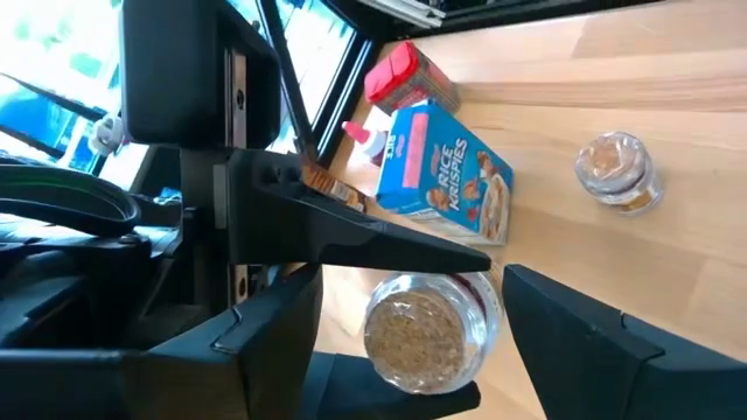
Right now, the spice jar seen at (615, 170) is 7.2in from the gripper tips.
